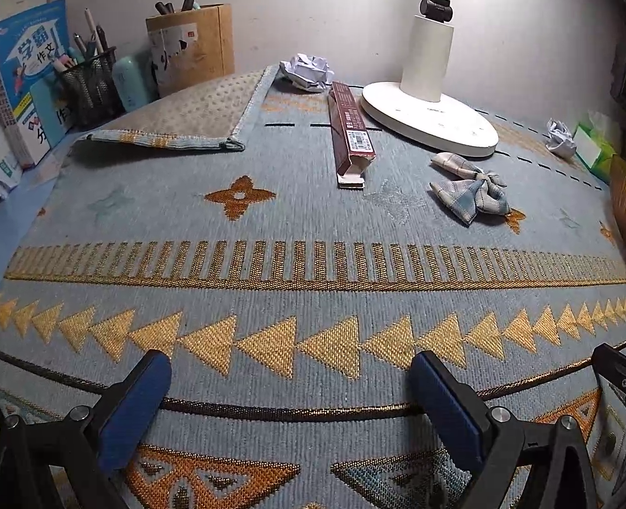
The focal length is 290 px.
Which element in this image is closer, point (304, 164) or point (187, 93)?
point (304, 164)

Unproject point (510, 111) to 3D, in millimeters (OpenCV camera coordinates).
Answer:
(324, -234, 341)

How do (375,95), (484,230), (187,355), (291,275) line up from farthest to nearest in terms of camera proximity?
(375,95)
(484,230)
(291,275)
(187,355)

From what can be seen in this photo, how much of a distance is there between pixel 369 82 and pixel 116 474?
17.43 inches

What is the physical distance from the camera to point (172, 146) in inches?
7.82

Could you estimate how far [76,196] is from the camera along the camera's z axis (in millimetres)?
173

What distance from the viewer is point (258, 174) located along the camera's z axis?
0.620 feet

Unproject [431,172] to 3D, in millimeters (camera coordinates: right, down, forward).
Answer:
(94, -65, 207)

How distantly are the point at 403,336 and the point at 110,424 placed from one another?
4.68 inches

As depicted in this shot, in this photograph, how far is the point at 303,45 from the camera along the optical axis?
0.289m

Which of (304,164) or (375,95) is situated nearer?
(304,164)

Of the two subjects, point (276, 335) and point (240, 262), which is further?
point (240, 262)

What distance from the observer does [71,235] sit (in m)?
0.147

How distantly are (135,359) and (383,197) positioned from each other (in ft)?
0.555

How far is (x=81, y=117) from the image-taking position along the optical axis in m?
0.255

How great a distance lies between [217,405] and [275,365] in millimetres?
30

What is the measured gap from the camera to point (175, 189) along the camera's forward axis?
17.7cm

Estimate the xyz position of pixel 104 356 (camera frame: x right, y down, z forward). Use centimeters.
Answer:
(-9.7, 4.7, 10.2)

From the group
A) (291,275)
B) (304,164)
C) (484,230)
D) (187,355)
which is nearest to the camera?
(187,355)

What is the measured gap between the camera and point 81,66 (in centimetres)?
20.1

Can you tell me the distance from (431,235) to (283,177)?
0.336 ft

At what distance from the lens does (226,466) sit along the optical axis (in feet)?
0.269

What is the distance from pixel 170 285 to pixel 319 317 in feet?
0.247
